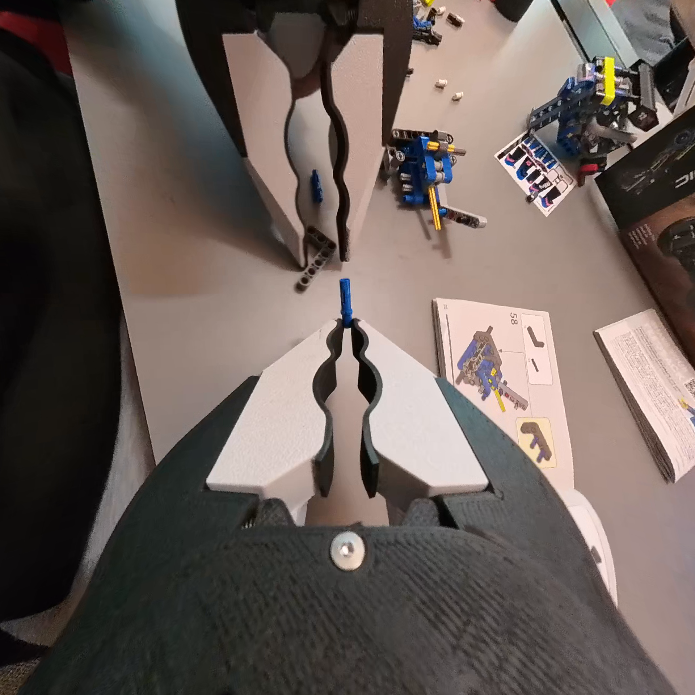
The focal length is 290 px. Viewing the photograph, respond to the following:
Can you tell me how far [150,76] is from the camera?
7.34 inches

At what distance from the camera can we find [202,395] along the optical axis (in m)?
0.15

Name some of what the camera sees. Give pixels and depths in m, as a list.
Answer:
- sticker sheet (534, 173): 0.297 m
- blue pin (345, 297): 0.139 m
- dark box (658, 210): 0.285 m
- open instruction booklet (496, 376): 0.212 m
- larger blue build (594, 109): 0.285 m

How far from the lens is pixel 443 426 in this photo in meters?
0.08

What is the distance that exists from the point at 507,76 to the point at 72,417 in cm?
49.7

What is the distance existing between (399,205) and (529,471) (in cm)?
21.3

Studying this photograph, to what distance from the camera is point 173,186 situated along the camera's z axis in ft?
0.57

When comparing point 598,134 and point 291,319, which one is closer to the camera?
point 291,319

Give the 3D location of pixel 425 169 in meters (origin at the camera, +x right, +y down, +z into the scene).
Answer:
(0.055, -0.127, 0.208)

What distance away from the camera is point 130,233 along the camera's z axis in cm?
15.9

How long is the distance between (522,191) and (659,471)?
27.4 centimetres

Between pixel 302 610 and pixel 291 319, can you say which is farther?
pixel 291 319

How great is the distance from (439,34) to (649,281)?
34.1 cm

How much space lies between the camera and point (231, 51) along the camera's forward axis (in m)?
0.12

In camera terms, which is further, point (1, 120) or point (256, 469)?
point (1, 120)

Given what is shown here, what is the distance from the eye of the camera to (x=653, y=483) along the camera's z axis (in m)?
0.24

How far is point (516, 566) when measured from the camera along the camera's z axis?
48 millimetres

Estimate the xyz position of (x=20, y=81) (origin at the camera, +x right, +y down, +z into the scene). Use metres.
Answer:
(-0.175, -0.143, 0.156)
